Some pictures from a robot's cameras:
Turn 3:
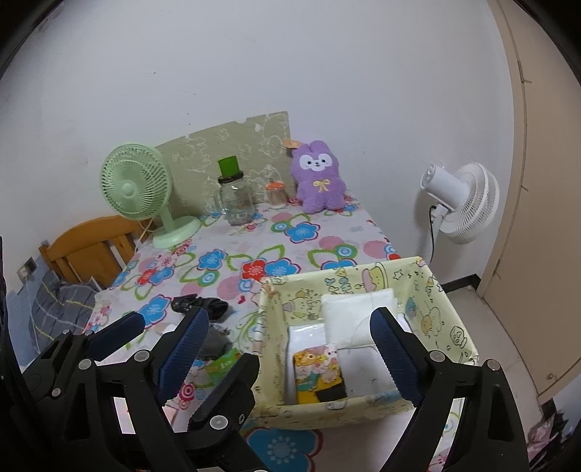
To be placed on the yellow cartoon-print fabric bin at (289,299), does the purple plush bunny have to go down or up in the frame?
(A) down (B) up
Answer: (A)
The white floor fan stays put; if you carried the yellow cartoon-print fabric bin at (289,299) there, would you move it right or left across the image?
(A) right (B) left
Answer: (A)
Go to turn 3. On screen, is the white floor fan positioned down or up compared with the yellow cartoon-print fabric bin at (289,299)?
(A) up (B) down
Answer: (A)
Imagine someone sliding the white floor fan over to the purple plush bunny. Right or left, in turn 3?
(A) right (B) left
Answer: (B)
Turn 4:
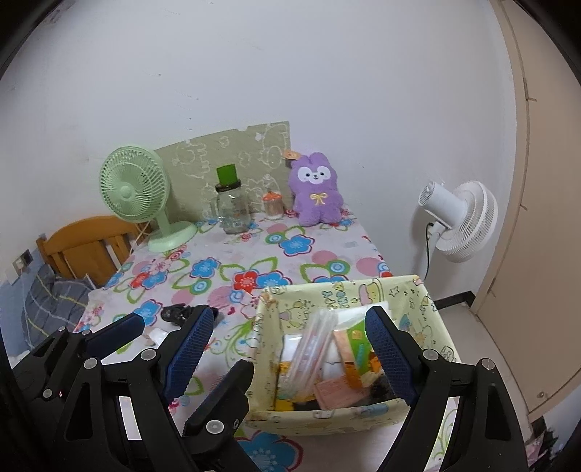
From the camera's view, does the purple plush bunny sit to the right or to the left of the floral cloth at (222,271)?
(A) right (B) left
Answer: (A)
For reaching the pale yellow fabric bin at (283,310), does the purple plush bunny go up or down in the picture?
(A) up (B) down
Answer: (B)
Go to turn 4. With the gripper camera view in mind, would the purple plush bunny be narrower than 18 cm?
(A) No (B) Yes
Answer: (B)
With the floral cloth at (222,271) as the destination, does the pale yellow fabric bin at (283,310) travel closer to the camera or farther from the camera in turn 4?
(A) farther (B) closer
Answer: (A)
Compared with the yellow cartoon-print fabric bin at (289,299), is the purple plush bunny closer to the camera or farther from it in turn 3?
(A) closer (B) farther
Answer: (B)
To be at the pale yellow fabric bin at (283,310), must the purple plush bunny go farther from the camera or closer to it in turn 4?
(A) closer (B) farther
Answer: (A)
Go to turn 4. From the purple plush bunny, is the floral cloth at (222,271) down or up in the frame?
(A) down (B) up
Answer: (A)
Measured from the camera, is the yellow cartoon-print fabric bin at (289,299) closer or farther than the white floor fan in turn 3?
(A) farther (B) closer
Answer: (B)
